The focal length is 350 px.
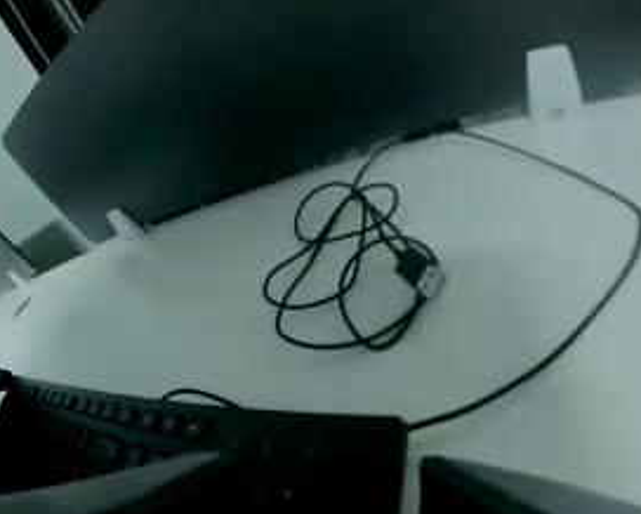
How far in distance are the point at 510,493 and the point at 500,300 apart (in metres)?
0.119

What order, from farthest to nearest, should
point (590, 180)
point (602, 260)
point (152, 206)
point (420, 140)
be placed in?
point (152, 206) > point (420, 140) > point (590, 180) > point (602, 260)

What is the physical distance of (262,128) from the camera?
344 mm

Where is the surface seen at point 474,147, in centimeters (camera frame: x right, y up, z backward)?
(12.6, 9.2, -27.2)

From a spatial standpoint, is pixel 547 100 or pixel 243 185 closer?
pixel 547 100

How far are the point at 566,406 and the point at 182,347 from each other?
0.817ft

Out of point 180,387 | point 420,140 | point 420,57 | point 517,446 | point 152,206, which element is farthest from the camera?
point 152,206

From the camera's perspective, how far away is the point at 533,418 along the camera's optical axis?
0.116 meters

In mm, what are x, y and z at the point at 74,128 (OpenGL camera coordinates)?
(-316, 168, -398)

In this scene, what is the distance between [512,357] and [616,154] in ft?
0.558

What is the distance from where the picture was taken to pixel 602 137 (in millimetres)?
209

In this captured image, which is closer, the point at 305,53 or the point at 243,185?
the point at 305,53

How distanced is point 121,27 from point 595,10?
0.400m

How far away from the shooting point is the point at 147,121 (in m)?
0.368

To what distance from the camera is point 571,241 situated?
0.540 ft

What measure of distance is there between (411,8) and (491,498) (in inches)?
11.48

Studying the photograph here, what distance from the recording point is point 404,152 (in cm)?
31.8

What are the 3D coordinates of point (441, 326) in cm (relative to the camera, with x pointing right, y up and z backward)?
(6.0, -3.4, -16.8)

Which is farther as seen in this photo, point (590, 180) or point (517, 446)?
point (590, 180)

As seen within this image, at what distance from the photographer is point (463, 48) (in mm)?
240

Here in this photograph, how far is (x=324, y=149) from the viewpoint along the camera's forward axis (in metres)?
0.346

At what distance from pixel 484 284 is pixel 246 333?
0.154 metres

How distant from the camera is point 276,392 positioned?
0.610ft
